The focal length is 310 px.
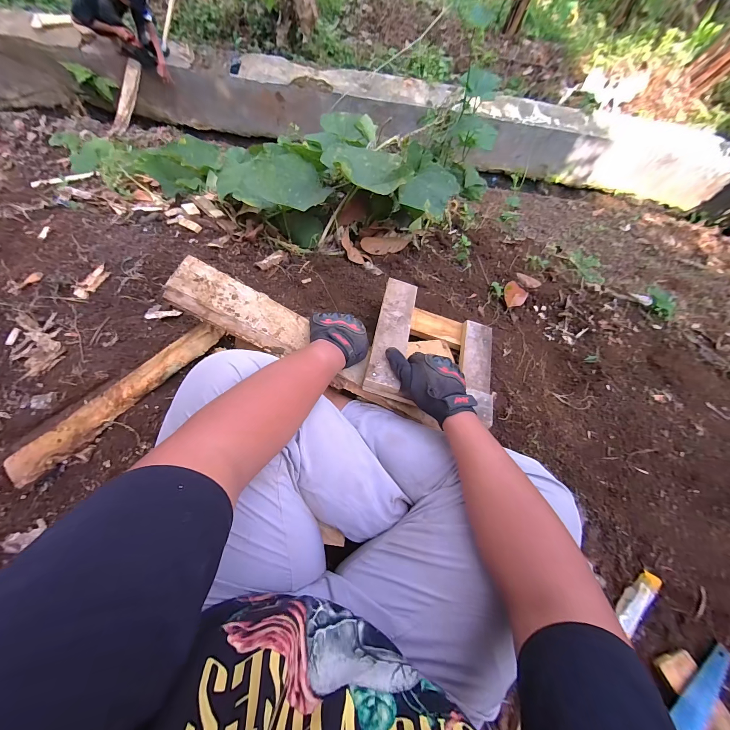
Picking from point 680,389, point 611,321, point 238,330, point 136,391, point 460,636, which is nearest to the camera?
point 460,636

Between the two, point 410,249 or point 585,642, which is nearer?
point 585,642

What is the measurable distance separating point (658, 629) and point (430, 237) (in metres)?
1.01

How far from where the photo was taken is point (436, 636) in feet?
1.24

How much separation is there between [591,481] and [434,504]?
400 millimetres

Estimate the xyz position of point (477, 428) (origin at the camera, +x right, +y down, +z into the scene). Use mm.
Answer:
(158, 89, 432)

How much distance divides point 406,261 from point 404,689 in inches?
30.81

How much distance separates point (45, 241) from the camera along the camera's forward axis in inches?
30.88

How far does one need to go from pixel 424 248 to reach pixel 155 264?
0.70 meters

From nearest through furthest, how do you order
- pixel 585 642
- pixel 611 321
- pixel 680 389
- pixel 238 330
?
pixel 585 642, pixel 238 330, pixel 680 389, pixel 611 321

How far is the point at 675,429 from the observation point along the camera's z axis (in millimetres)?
684

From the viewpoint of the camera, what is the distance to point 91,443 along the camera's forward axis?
58.7cm

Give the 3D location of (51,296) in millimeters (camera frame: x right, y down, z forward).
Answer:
(-696, -153, 685)

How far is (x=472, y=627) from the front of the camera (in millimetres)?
370

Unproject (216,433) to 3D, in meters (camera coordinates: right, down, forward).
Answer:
(-0.134, 0.062, 0.279)

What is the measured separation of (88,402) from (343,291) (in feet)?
1.84

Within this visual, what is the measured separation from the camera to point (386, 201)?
2.704 ft

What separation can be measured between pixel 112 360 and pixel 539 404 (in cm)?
90.3

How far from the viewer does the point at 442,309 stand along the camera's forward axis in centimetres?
74.6

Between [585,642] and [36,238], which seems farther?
[36,238]

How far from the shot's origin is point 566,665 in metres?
0.26

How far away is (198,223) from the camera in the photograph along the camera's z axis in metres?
0.83

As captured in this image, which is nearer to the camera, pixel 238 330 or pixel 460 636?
pixel 460 636
